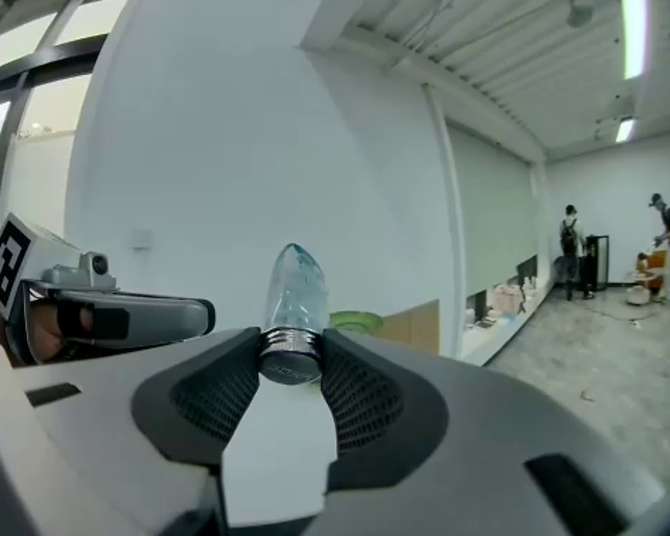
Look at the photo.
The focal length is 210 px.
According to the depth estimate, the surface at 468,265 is 206.7 centimeters from the camera.
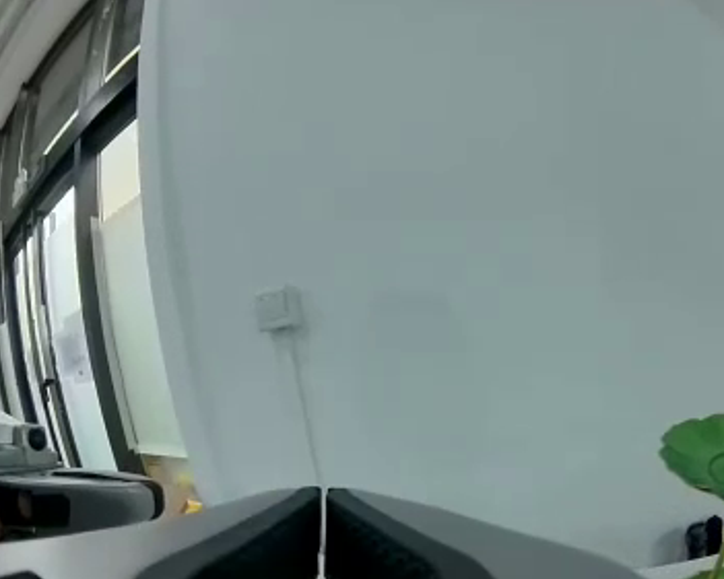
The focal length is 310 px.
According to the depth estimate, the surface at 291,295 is 61.9 centimeters from the camera.
